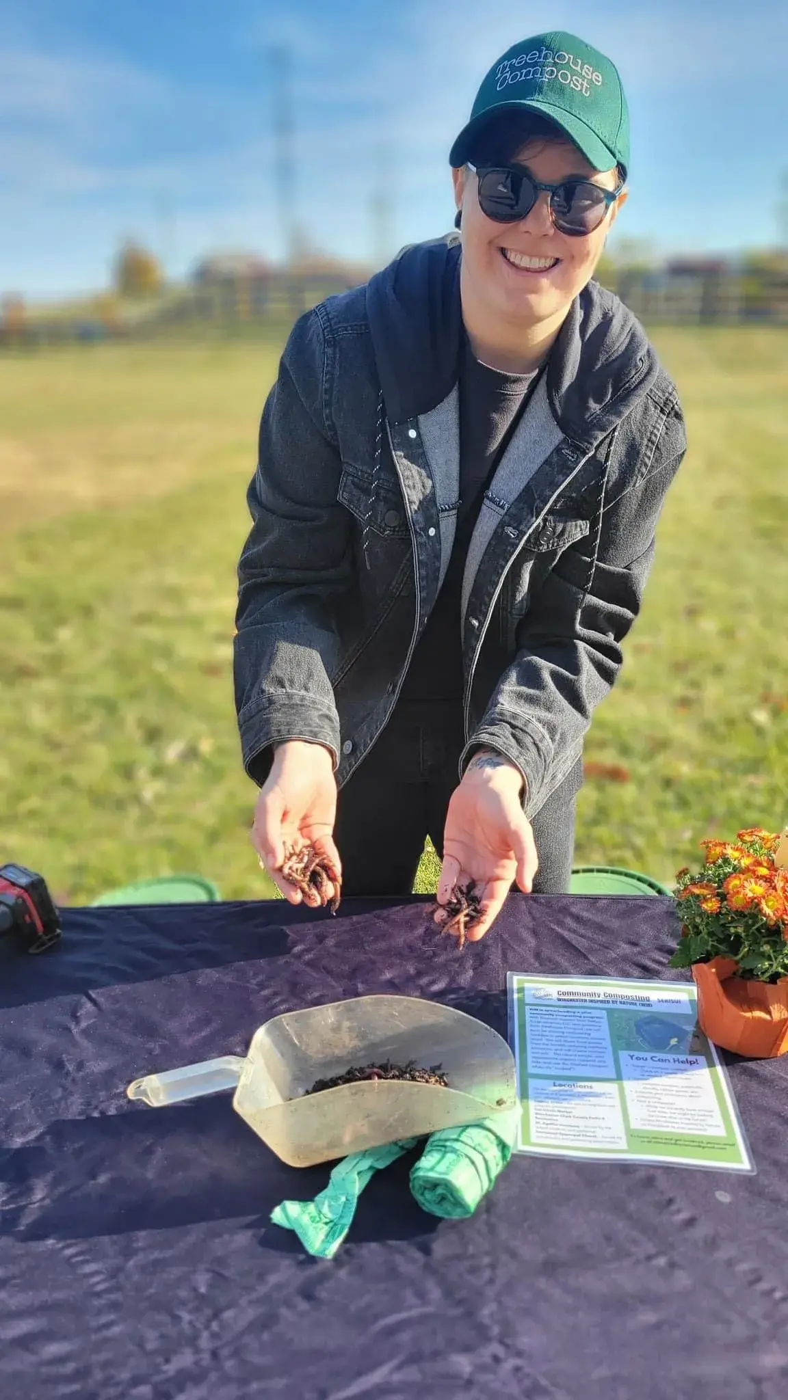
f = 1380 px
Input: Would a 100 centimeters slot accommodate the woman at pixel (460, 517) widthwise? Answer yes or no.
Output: Yes.
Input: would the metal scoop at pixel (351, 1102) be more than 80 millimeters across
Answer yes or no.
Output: Yes.
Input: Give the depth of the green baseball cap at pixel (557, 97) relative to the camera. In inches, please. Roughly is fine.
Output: 54 inches.
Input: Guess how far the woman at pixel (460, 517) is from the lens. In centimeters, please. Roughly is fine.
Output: 164 centimeters.
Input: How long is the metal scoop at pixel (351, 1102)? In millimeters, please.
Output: 363 millimeters.
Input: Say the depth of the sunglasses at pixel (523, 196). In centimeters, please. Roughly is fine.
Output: 142 centimeters.
